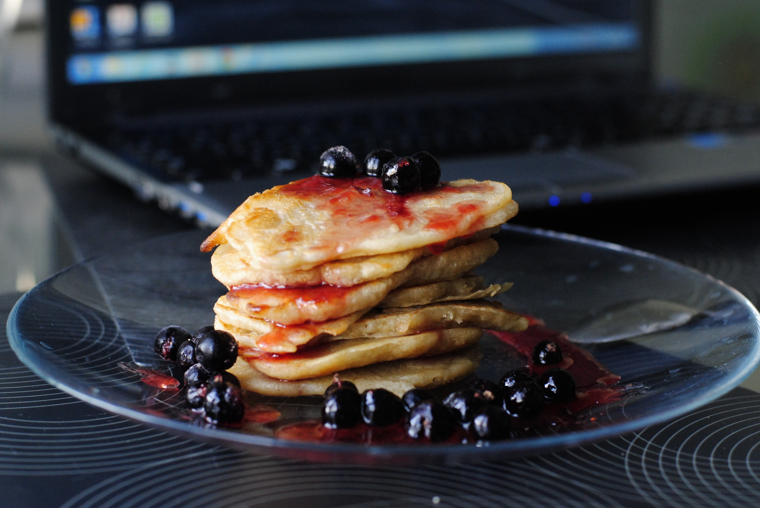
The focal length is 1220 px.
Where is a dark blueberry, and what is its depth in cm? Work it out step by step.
Position in the image: (381, 408)
Edge pixels: (362, 402), (403, 414)
Size in pixels = sqrt((403 - 362)**2 + (414 - 402)**2) = 43 px
True size ~ 1.2 cm
Depth = focal length * true size / size in pixels = 1220 * 1.2 / 43 = 34.0 cm
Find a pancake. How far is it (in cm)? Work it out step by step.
Position in the image: (354, 221)
Edge pixels: (203, 241), (516, 205)
Size in pixels = sqrt((516 - 203)**2 + (241 - 205)**2) = 315 px
True size ~ 9.5 cm
Depth = focal length * true size / size in pixels = 1220 * 9.5 / 315 = 36.8 cm
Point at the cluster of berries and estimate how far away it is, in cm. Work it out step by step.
Position in the image: (457, 406)
Edge pixels: (322, 418), (573, 388)
Size in pixels = sqrt((573 - 322)**2 + (418 - 388)**2) = 253 px
True size ~ 7.0 cm
Depth = focal length * true size / size in pixels = 1220 * 7.0 / 253 = 33.8 cm
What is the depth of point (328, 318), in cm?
35.6
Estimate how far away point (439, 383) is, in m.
0.37
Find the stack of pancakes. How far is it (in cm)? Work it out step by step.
Position in the image: (359, 283)
Edge pixels: (217, 301), (509, 285)
Size in pixels = sqrt((509 - 217)**2 + (301 - 285)**2) = 292 px
True size ~ 8.8 cm
Depth = focal length * true size / size in pixels = 1220 * 8.8 / 292 = 36.8 cm
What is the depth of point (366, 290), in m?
0.36
